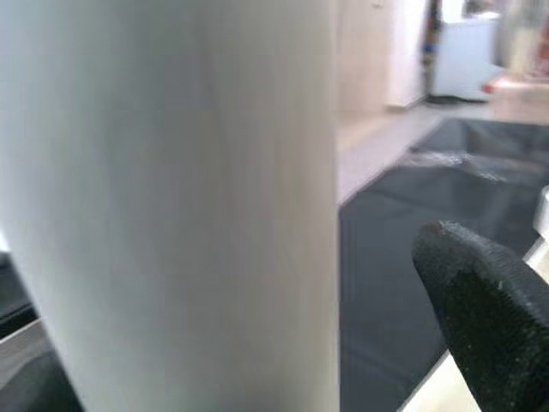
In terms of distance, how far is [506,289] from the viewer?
6.1 centimetres

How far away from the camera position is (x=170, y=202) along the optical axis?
4.8 centimetres

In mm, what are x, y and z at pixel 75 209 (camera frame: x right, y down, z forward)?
(-27, 1, 47)

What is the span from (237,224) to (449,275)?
51 mm

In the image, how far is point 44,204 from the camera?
48 mm

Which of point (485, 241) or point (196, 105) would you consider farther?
point (485, 241)

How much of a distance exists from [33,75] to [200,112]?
0.066 feet

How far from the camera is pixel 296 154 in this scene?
5.1 centimetres

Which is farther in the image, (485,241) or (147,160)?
(485,241)

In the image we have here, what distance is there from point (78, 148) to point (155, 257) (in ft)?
0.058

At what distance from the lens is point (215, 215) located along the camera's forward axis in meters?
0.049

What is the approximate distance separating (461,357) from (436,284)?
16 mm

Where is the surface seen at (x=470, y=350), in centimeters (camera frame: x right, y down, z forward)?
(3.9, 2.9, 6.9)

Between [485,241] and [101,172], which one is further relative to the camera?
[485,241]

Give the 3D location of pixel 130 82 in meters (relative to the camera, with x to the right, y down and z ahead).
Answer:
(-0.018, -0.015, 0.043)

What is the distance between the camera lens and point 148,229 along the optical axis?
0.048 metres

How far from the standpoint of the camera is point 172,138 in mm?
45

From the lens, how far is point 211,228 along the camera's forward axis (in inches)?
1.96

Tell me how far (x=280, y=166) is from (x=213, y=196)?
1.1 centimetres

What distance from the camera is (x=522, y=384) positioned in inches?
2.27
